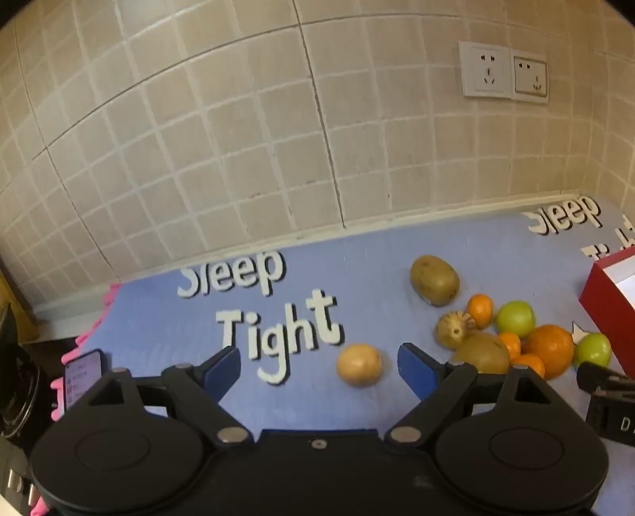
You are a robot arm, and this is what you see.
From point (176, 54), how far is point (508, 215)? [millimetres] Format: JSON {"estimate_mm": 557}
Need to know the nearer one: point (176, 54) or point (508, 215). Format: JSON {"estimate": "point (176, 54)"}
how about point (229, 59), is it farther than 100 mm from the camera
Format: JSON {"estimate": true}
